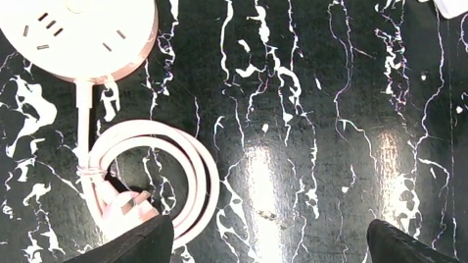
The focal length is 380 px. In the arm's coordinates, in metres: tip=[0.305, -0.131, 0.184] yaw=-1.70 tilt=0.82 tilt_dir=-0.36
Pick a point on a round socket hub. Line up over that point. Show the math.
Round socket hub: pixel (72, 6)
Going straight down, the gripper lands at: (223, 188)
Error right in the image ≈ -0.103 m
Error up in the image ≈ 0.126 m
Image right, in the arm's axes = (cos(yaw), sin(yaw)) = (cos(-1.70), sin(-1.70)) = (-0.129, -0.992)
Image up, in the arm's axes = (-sin(yaw), cos(yaw)) = (0.992, -0.129)
Move = error right * image right + error up * image up = -0.103 * (-0.129, -0.992) + 0.126 * (0.992, -0.129) = (0.138, 0.086) m
Target = tip + move = (0.305, -0.131) + (0.138, 0.086) = (0.443, -0.045) m
Length of the move = sqrt(0.138^2 + 0.086^2) = 0.163 m
Lined up to begin with (within 0.02 m)? 0.163 >= 0.02, so no
